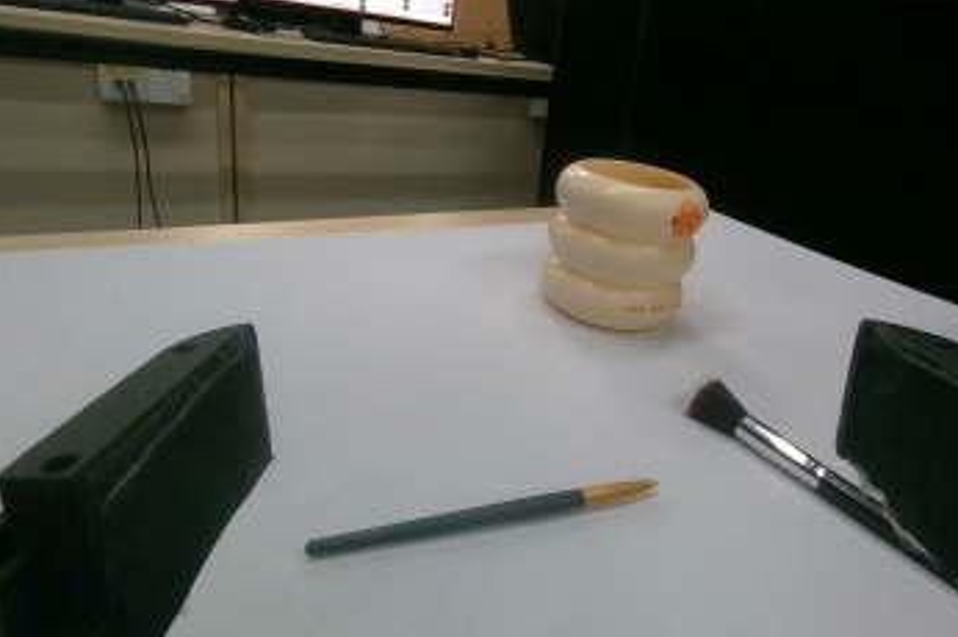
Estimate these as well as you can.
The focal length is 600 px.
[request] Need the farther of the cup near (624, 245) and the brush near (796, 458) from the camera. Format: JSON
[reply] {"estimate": "cup"}
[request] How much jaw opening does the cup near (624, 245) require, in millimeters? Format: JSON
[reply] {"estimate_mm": 96}
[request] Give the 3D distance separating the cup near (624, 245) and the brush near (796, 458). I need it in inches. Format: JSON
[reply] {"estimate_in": 6.2}
